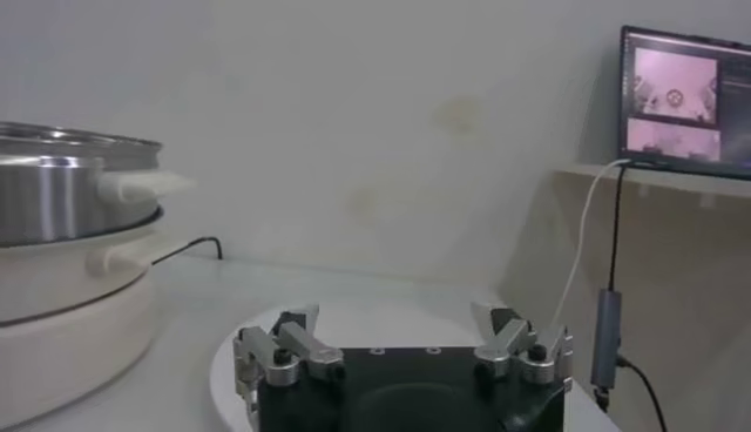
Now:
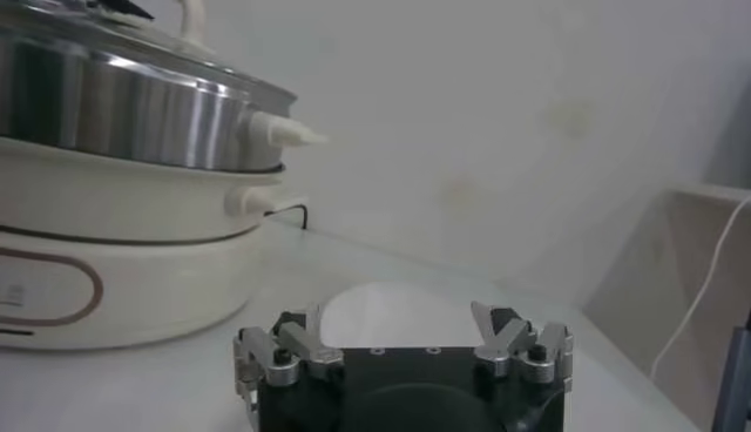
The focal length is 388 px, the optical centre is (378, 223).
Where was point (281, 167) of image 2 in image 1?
[157, 214]
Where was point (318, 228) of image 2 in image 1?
[232, 255]
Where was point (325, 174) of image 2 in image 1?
[234, 201]
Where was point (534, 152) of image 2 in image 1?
[428, 152]
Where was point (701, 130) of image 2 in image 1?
[567, 115]
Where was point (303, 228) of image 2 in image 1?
[218, 258]
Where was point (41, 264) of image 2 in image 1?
out of view
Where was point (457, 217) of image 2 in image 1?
[368, 223]
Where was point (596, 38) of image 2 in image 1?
[466, 42]
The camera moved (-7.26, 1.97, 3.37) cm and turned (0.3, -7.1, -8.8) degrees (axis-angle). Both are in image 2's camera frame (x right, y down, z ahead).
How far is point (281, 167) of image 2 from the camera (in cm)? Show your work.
Match in image 1: (157, 214)
Lens distortion: small
Without the rotation = (157, 214) rotated by (-0.3, 7.1, 8.8) degrees = (220, 188)
Shift in x = 220 − 281 = -61 px
Pixels from centre = 220 − 378 = -158 px
Depth = (focal length × move right − pixels from centre × move ahead) ÷ shift = (388 × (-7.26) − (-158) × 3.37) ÷ (-61) = (-2816.88 − (-532.46)) ÷ (-61) = -2284.42 ÷ (-61) = 37.4 cm
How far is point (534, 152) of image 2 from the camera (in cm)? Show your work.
Match in image 1: (428, 152)
Lens distortion: small
Without the rotation = (428, 152) rotated by (-0.3, 7.1, 8.8) degrees = (488, 165)
Shift in x = 488 − 534 = -46 px
Pixels from centre = 488 − 378 = 110 px
Depth = (focal length × move right − pixels from centre × move ahead) ÷ shift = (388 × (-7.26) − 110 × 3.37) ÷ (-46) = (-2816.88 − 370.7) ÷ (-46) = -3187.58 ÷ (-46) = 69.3 cm
